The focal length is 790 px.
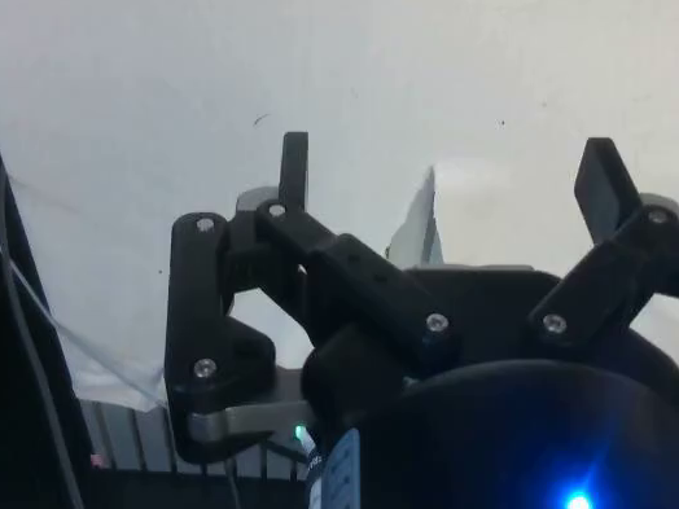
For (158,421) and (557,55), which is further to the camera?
(158,421)

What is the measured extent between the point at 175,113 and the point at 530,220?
326 mm

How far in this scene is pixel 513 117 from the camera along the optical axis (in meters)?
0.635

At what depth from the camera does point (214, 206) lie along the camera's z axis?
0.722 metres

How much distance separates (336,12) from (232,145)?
154 mm

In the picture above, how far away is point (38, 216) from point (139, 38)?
23.3cm

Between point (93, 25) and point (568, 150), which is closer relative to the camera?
point (93, 25)

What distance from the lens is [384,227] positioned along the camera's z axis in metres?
0.728

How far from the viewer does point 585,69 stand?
1.974ft

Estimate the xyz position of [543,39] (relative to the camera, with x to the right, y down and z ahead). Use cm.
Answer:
(15.1, -15.9, 58.6)

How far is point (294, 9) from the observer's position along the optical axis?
58.0 centimetres

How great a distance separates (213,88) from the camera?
63.3cm

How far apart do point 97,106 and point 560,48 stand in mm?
370

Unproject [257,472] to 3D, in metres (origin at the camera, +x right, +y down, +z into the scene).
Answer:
(-0.109, 0.288, 1.044)

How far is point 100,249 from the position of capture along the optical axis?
0.773 metres

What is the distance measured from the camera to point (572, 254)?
0.738 meters

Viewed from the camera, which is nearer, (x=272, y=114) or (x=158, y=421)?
(x=272, y=114)

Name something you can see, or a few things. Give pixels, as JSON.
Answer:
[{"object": "thin cable", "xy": [34, 359]}]
